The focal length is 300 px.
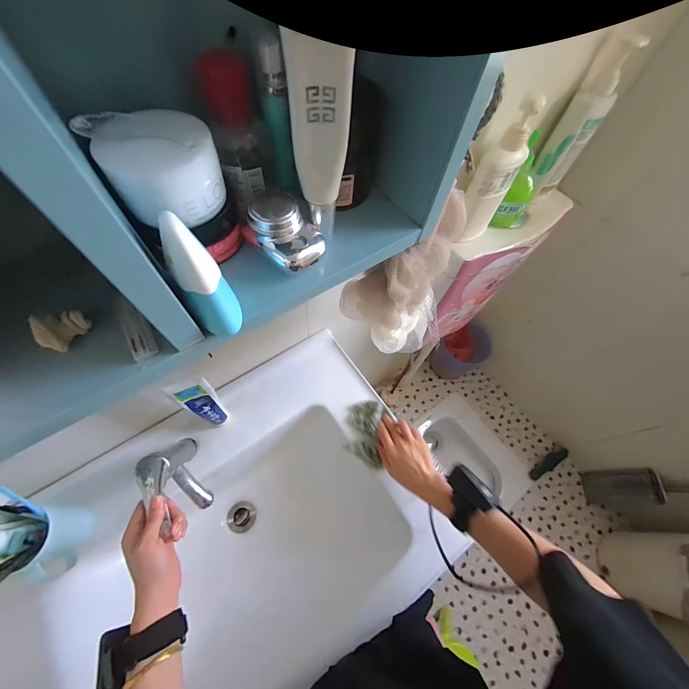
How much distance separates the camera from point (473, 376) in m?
1.555

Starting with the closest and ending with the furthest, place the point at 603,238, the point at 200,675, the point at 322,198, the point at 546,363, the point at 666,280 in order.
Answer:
the point at 322,198, the point at 200,675, the point at 666,280, the point at 603,238, the point at 546,363

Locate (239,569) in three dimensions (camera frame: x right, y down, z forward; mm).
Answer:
(-207, 442, 593)

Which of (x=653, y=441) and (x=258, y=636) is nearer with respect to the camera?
(x=258, y=636)

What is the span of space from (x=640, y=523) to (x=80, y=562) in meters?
1.730

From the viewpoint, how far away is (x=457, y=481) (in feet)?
1.451

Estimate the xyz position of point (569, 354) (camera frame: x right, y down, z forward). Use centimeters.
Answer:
(99.5, 4.3, 133.6)

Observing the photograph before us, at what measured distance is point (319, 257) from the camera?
0.228 meters

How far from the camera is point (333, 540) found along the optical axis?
23.96 inches

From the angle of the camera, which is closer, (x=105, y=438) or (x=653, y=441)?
(x=105, y=438)

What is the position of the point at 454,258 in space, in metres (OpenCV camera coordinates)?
(0.219, -0.170, 0.599)

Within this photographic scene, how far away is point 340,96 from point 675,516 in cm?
161.2

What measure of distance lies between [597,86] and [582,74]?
0.036m

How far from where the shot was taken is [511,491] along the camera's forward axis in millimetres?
1326

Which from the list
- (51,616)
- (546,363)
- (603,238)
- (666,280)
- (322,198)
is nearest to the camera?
(322,198)

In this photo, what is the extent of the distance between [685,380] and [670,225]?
50.7 cm

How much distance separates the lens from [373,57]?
21.9 cm

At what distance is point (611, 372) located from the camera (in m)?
1.190

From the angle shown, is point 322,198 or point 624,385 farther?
point 624,385

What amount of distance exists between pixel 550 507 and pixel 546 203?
4.100 ft

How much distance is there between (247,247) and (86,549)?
22.37 inches

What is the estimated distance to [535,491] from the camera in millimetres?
1320

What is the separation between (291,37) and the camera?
147mm
